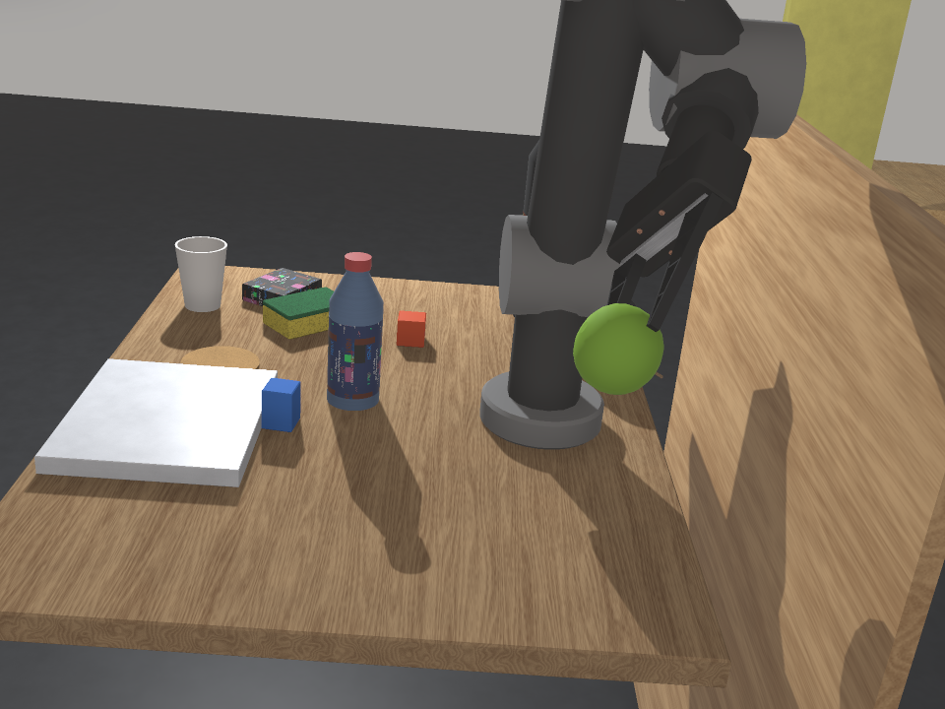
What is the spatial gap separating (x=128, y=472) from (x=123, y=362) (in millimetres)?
234

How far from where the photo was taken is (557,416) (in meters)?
1.182

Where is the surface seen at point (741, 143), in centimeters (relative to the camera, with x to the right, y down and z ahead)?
(24.8, -19.5, 98.1)

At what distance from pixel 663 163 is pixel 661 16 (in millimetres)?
130

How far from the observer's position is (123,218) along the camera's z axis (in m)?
3.998

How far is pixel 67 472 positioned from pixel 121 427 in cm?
7.8

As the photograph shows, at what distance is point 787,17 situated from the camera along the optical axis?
3.066 m

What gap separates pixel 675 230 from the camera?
89.5 centimetres

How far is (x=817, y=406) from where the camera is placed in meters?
1.071

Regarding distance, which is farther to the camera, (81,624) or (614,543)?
(614,543)

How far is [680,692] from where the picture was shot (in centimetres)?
154.1

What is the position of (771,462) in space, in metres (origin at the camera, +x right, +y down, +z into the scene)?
(0.338, 0.122, 1.205)

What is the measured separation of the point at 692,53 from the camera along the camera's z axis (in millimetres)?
958

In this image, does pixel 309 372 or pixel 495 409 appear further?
pixel 309 372

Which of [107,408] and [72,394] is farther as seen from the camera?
[72,394]

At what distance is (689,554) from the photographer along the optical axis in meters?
1.017

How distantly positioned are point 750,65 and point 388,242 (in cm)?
307.3

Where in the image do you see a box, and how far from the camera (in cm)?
(159, 424), 112.3 cm

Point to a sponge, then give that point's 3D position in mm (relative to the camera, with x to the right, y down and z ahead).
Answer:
(298, 312), at (-228, -55, 1397)
